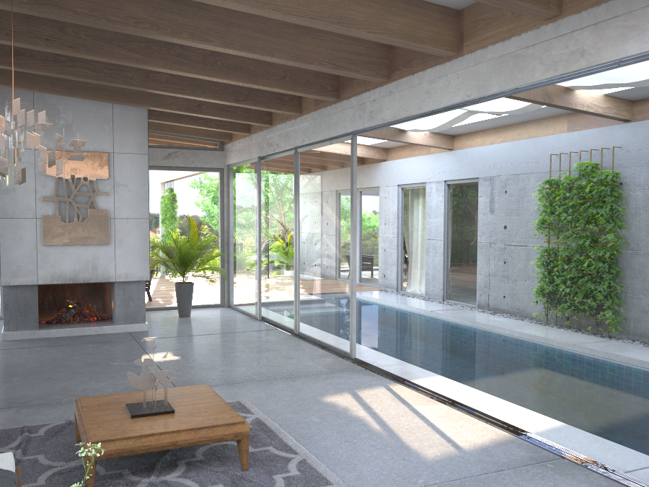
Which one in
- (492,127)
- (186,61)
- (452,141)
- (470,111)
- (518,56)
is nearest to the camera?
(518,56)

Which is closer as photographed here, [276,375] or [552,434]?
[552,434]

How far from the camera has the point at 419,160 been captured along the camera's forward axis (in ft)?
45.6

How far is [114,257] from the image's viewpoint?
951cm

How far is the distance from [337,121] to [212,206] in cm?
511

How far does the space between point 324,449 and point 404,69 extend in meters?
3.73

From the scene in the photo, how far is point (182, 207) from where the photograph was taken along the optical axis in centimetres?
1205

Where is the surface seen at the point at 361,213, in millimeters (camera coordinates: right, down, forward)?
(957, -760, 16502)

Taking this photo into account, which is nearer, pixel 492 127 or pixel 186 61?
pixel 186 61

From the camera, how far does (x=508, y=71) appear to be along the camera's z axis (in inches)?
198

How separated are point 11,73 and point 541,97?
22.7 ft

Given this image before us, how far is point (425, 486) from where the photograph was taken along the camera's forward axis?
4111mm

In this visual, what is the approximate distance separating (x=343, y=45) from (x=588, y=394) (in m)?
4.30

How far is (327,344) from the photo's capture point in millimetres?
8472

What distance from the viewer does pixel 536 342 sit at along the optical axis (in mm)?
9238

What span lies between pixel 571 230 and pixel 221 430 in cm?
726

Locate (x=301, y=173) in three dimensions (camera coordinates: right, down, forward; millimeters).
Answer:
(-327, -1005, 9213)

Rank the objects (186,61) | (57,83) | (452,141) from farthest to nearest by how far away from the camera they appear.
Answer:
1. (452,141)
2. (57,83)
3. (186,61)

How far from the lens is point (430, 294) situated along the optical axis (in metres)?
13.6

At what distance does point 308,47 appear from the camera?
6237mm

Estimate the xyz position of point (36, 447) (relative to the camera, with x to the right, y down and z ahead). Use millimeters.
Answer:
(-2146, 1520, 4728)

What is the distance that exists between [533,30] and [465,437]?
313cm
